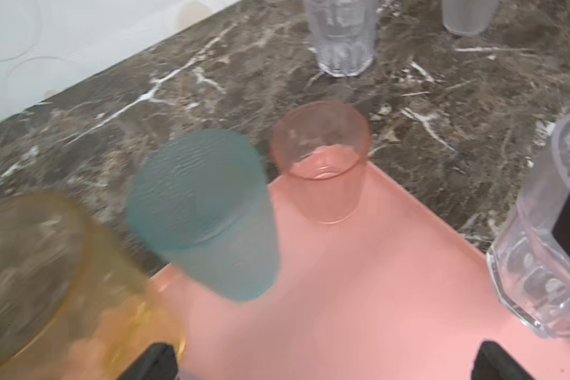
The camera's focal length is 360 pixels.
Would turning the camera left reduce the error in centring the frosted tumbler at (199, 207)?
Yes
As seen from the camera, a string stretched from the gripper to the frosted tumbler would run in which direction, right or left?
Left
